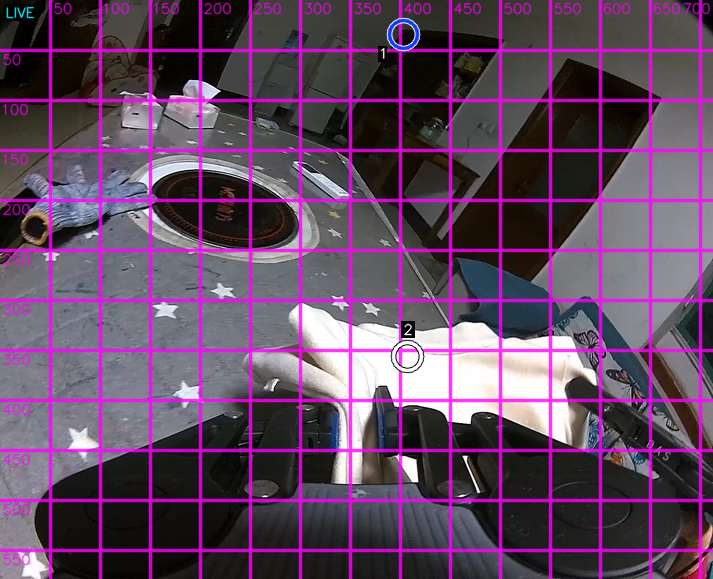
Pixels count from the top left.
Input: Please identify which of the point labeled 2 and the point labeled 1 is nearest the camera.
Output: The point labeled 2.
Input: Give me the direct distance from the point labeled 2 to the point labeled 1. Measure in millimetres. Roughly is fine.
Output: 5214 millimeters.
